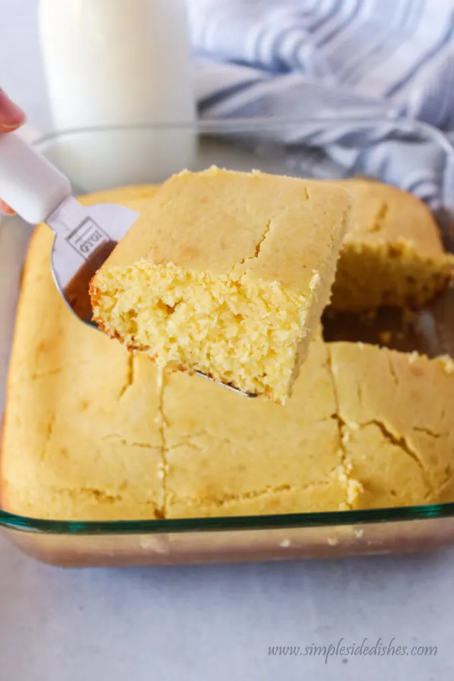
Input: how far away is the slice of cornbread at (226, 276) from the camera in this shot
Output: about 28.0 cm
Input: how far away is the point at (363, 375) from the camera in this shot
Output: about 33.6 cm
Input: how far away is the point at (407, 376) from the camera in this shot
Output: about 33.7 cm
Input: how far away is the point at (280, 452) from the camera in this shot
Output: about 32.1 cm
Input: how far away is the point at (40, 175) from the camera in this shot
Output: about 31.3 cm
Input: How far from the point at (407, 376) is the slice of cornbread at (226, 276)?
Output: about 8.9 cm
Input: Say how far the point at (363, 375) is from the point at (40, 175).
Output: about 12.3 cm
